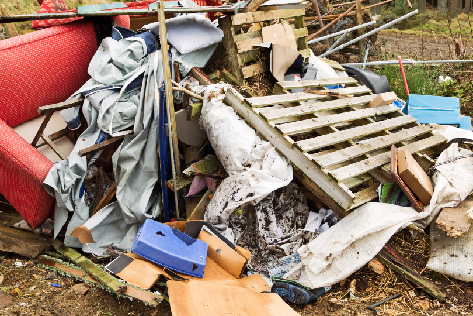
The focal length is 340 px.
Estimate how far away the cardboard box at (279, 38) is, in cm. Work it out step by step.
Opposite edges: (262, 36), (294, 36)
Actual size: about 33.3 cm
Size in the image = 294 - 262 = 32 px
Depth = focal length * actual size / size in the image = 340 * 33.3 / 32 = 353.8 cm
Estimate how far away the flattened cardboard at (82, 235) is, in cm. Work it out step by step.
Opposite edges: (74, 228), (95, 243)
Actual size: about 18.6 cm
Size in the image = sqrt((95 - 74)^2 + (243 - 228)^2) = 26 px
Depth = focal length * actual size / size in the image = 340 * 18.6 / 26 = 243.2 cm
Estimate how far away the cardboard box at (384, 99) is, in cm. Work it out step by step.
Opposite edges: (368, 104), (397, 98)
Actual size: about 27.4 cm
Size in the image = sqrt((397 - 368)^2 + (104 - 98)^2) = 30 px
Depth = focal length * actual size / size in the image = 340 * 27.4 / 30 = 310.5 cm
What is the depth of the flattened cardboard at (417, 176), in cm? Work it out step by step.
Opposite edges: (396, 153), (431, 197)
Actual size: about 37.4 cm
Size in the image = sqrt((431 - 396)^2 + (197 - 153)^2) = 56 px
Depth = focal length * actual size / size in the image = 340 * 37.4 / 56 = 227.1 cm
